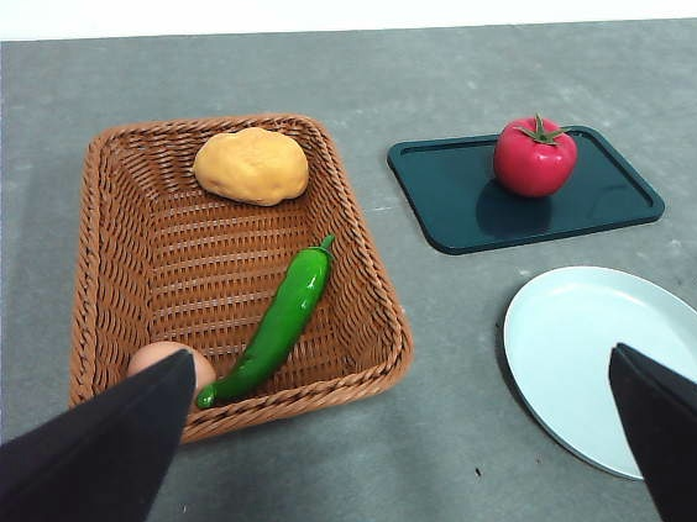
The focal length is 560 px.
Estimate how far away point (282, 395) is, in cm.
32.2
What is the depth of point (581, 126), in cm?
69.1
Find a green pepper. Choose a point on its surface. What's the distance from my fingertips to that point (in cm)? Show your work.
Where the fingertips would meet: pixel (409, 362), depth ≈ 12.3 cm
Green pepper: pixel (279, 322), depth ≈ 38.5 cm
Forward = object depth − fingertip depth = 38.5 − 12.3 = 26.2 cm
Right of the fingertips ≈ -8.7 cm
Down from the fingertips ≈ 3.6 cm
Straight-line distance = √(forward² + right² + down²) = √(26.2² + (-8.7)² + 3.6²) = 27.8 cm
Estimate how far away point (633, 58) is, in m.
0.867
